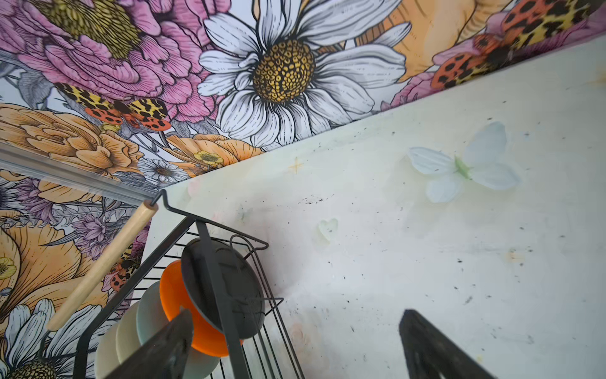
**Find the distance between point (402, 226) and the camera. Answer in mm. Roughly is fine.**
280

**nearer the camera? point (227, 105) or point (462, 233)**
point (462, 233)

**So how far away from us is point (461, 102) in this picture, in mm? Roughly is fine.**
285

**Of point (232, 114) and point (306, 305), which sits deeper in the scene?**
point (232, 114)

